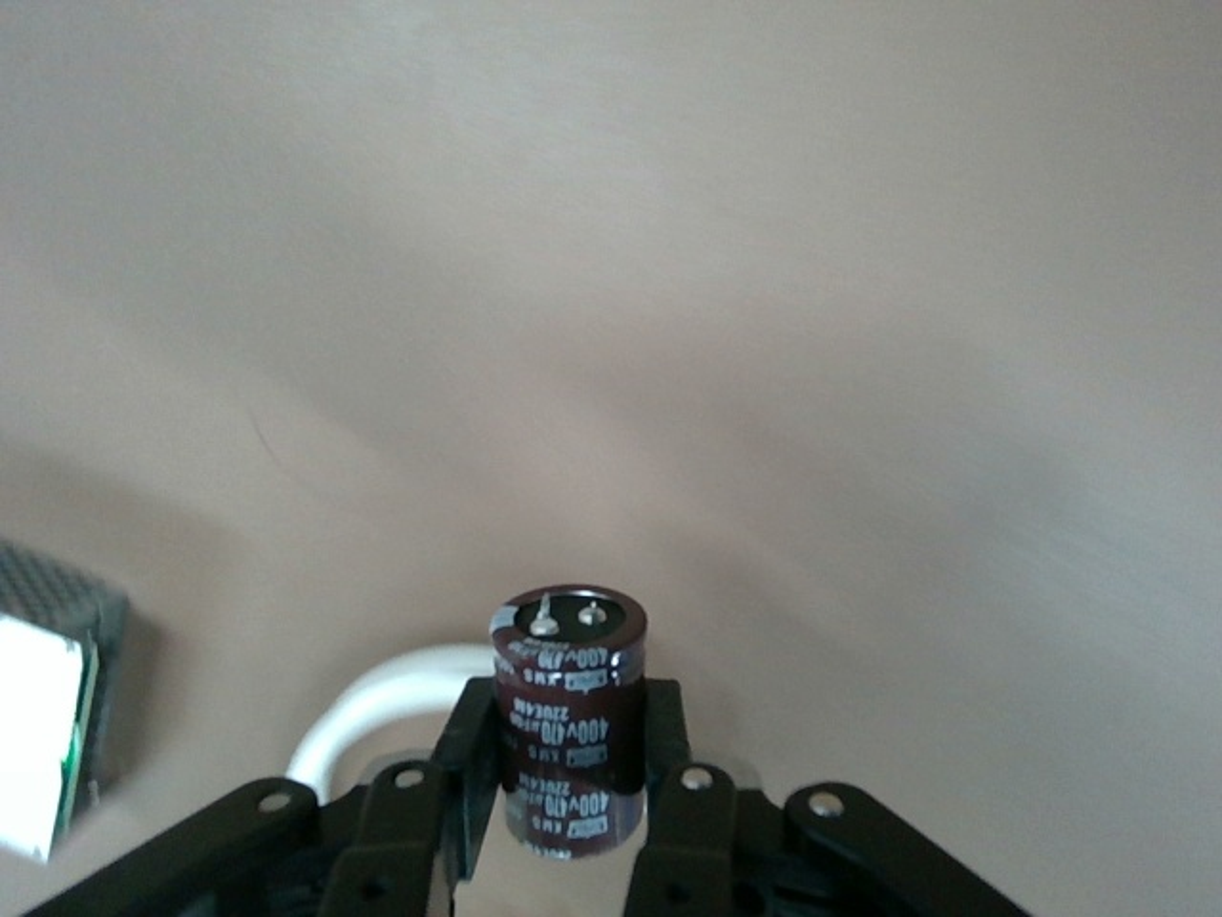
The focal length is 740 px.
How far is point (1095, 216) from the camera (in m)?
0.224
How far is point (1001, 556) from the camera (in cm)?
25.5
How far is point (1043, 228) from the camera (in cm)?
22.7
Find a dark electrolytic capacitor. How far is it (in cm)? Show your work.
Location: (569, 640)
Endpoints: (568, 585), (568, 856)
Span in pixels = 856 − 585 = 271 px
True span ≈ 5.2 cm
Distance = focal length × true span ÷ span in pixels = 740 × 5.2 ÷ 271 = 14.2 cm
